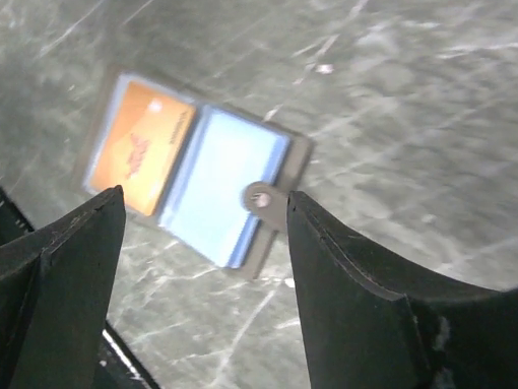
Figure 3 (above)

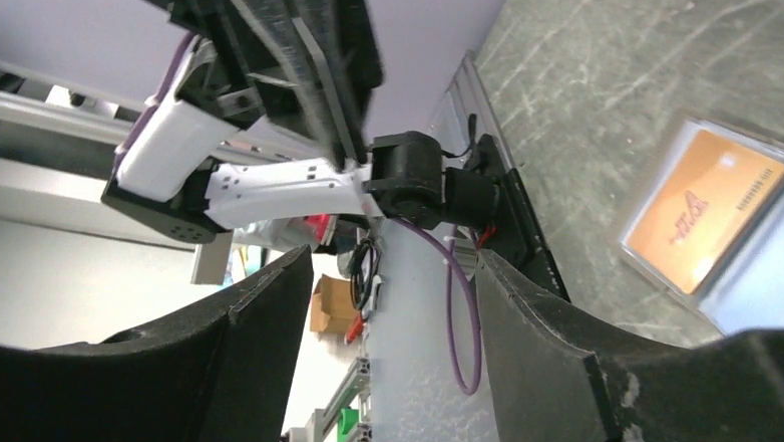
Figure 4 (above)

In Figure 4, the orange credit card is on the right.
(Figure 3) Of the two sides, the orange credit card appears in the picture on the left.
